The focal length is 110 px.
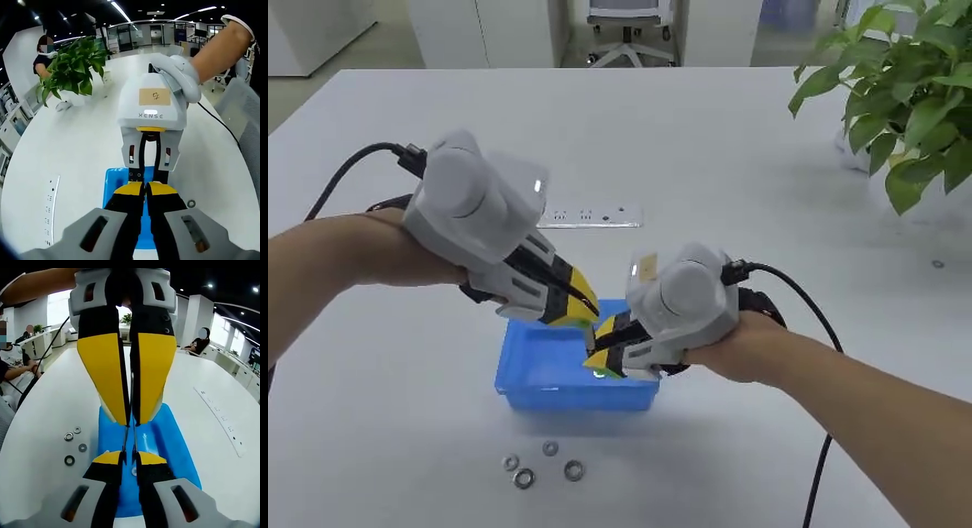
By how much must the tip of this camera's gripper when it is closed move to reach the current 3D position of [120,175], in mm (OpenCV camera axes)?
(-43, 46, 136)

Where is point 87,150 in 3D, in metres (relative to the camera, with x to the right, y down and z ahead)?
(-0.140, 0.067, 0.352)

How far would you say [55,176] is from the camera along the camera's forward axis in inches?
11.89

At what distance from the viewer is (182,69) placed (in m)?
0.079

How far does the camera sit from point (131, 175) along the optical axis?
16.3 centimetres

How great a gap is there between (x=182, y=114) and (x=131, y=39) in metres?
6.877

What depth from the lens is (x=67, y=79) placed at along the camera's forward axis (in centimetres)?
40.1

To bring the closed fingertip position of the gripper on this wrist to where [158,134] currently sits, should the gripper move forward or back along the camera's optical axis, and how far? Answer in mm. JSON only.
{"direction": "forward", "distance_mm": 36}

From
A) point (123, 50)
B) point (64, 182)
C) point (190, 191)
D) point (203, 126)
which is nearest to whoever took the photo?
point (190, 191)

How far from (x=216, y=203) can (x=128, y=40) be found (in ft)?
22.930

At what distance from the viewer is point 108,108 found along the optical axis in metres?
0.495

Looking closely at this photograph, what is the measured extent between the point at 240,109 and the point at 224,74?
74.52 inches

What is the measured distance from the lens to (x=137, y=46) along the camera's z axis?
5.157 meters

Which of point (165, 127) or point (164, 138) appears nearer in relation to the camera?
point (165, 127)

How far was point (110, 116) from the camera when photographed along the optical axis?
45.3 cm

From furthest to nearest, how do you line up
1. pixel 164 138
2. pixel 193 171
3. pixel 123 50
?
pixel 123 50
pixel 193 171
pixel 164 138

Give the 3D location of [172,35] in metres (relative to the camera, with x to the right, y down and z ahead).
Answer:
(2.060, -5.166, 4.265)

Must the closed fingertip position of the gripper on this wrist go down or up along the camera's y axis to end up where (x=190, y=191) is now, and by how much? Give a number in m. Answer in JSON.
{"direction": "down", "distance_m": 0.081}

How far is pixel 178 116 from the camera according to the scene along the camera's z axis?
87mm

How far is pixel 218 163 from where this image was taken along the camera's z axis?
0.739 ft

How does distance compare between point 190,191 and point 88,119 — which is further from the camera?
point 88,119

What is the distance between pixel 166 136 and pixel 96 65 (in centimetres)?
46.5

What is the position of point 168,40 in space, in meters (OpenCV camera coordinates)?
(1.904, -4.918, 4.562)

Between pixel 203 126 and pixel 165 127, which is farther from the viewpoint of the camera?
pixel 203 126

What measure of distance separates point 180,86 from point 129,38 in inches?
270.70

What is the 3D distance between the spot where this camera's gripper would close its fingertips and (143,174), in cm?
5.0

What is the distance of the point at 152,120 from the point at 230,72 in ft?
8.153
